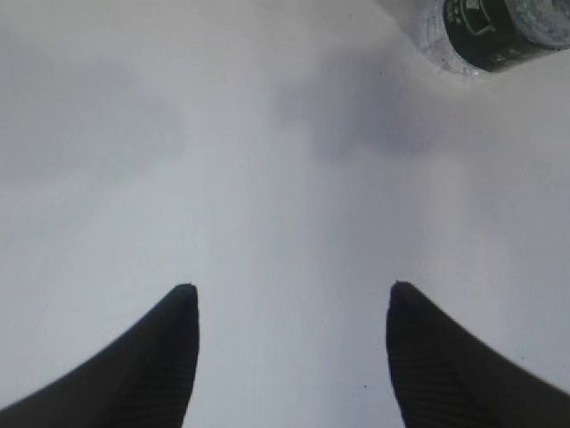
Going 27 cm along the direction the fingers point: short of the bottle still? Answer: No.
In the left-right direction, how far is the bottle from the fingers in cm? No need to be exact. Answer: Close to 10 cm to the right.
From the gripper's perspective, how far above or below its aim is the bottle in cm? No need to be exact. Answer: Approximately 7 cm up.
